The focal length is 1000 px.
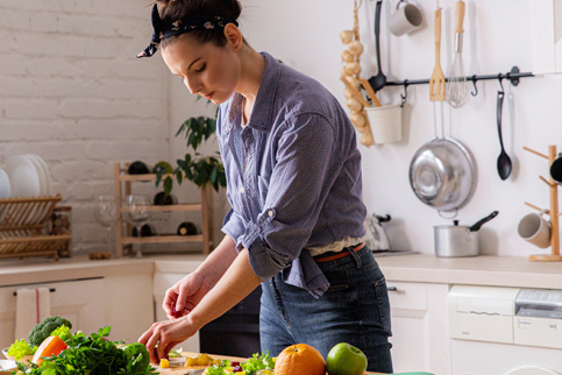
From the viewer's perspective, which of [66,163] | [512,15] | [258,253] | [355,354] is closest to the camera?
[355,354]

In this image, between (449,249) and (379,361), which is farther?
(449,249)

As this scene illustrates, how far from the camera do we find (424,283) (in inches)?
133

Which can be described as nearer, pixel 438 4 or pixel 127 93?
pixel 438 4

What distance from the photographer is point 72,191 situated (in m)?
4.44

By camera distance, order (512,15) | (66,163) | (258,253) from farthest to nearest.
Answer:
(66,163) > (512,15) > (258,253)

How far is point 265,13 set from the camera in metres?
4.47

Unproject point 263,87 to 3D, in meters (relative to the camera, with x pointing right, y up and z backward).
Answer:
(-0.04, 0.22, -2.16)

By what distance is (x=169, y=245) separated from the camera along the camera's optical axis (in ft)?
15.0

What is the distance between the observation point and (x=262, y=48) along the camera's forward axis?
448 centimetres

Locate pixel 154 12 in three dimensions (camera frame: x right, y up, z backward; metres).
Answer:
(-0.27, 0.37, -2.09)

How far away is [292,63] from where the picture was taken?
4.37 meters

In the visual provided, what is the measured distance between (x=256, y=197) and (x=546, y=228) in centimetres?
164

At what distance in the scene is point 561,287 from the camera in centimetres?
309

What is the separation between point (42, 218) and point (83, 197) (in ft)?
1.55

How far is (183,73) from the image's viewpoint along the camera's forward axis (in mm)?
2124

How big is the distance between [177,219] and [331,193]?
2.59 meters

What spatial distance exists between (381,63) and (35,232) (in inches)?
62.0

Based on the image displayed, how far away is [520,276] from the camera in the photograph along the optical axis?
3171mm

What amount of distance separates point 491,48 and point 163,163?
1.46 meters

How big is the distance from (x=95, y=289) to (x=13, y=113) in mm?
892

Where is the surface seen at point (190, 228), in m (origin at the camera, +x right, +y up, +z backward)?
(-0.39, -0.18, -4.32)

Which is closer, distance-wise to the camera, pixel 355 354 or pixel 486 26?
pixel 355 354
